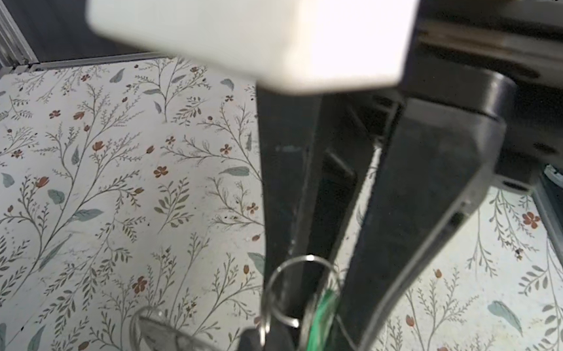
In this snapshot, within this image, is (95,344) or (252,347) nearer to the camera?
(252,347)

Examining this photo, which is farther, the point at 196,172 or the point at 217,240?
the point at 196,172

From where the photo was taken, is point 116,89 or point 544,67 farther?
point 116,89

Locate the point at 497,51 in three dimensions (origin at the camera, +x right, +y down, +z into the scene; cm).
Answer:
(5.0, -2.8, 10.3)

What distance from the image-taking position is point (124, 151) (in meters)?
0.539

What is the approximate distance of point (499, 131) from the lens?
104mm

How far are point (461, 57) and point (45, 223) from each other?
0.497 m

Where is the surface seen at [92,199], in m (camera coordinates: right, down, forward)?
(-0.215, 0.023, 0.501)

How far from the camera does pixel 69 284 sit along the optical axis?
44.4 cm

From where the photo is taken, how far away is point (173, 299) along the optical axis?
421 millimetres

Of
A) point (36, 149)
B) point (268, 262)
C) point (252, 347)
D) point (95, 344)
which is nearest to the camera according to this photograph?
point (252, 347)

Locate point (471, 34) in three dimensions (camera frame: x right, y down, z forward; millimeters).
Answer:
(46, -32, 105)

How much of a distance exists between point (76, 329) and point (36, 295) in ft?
0.204

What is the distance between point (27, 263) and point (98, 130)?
176 mm

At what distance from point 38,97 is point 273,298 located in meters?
0.636

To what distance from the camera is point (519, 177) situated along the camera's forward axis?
0.136 m

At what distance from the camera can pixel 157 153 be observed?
1.746 ft

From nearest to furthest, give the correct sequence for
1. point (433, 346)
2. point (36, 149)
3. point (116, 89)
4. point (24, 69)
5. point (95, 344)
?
point (433, 346) → point (95, 344) → point (36, 149) → point (116, 89) → point (24, 69)

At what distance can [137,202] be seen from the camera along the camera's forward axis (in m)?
0.491

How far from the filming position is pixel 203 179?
1.636ft

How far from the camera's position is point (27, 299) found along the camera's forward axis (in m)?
0.441

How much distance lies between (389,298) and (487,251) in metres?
0.330

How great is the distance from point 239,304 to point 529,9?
35.4cm
